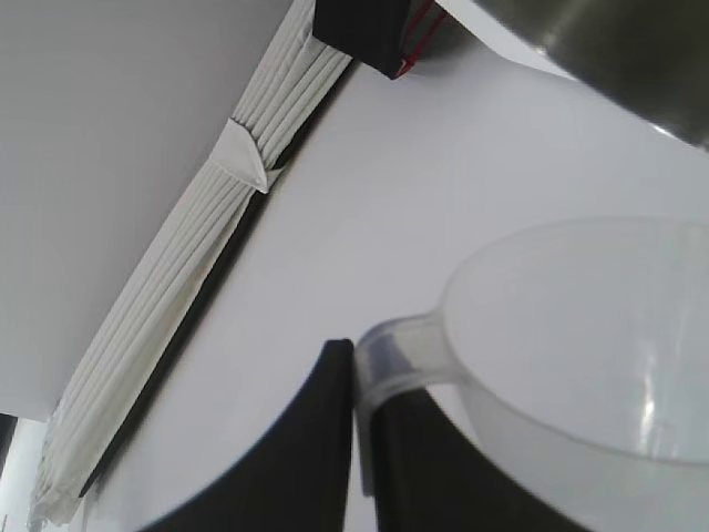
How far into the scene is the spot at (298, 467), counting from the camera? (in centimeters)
Roughly 7.4 cm.
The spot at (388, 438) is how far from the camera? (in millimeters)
Depth: 84 mm.
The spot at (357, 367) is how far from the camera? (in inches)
About 4.3 in from the camera.
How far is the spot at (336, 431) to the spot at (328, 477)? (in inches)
That's roughly 0.5 in.
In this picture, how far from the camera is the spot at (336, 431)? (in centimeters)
Approximately 8.6 cm.
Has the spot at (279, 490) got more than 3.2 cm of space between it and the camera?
yes
